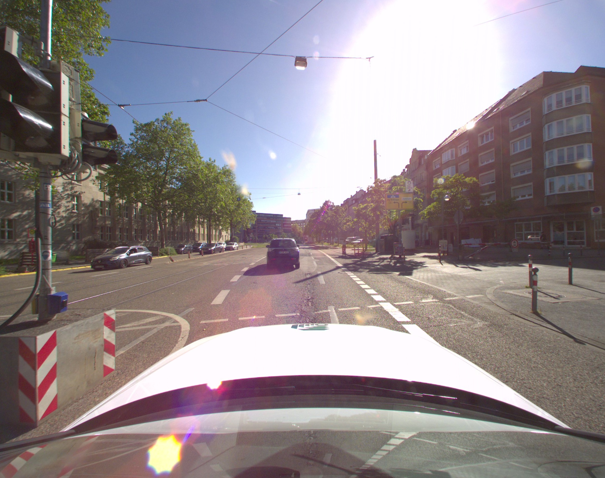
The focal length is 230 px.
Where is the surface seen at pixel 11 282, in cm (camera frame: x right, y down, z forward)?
(-1357, 204, 1040)

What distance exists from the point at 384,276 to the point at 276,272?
4.87 meters

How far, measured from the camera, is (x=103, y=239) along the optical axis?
31.8 metres

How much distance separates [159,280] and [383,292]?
883 cm

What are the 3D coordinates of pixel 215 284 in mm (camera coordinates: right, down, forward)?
(-3231, 1641, 8026)

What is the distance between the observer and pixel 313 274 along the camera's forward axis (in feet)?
33.1

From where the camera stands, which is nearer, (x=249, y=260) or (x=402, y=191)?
(x=249, y=260)

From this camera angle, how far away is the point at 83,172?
231cm

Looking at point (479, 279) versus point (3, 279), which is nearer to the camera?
point (479, 279)

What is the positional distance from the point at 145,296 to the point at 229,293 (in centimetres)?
248

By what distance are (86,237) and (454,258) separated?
4056cm

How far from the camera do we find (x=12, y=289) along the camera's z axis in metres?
8.48

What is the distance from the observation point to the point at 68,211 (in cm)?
2664

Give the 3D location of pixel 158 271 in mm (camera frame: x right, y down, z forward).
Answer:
(-8461, 1887, 12881)

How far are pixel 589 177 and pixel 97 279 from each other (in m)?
38.7

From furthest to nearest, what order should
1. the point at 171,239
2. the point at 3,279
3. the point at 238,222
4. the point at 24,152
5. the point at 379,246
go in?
the point at 238,222 > the point at 171,239 > the point at 379,246 > the point at 3,279 > the point at 24,152

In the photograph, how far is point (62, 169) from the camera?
222 centimetres

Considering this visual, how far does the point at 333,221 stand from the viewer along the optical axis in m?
46.3

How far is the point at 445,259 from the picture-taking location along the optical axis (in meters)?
15.1

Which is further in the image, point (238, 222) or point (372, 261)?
point (238, 222)

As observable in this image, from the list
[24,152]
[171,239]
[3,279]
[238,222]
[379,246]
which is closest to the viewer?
[24,152]

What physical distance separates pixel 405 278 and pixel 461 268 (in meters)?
4.55

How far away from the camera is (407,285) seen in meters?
7.35
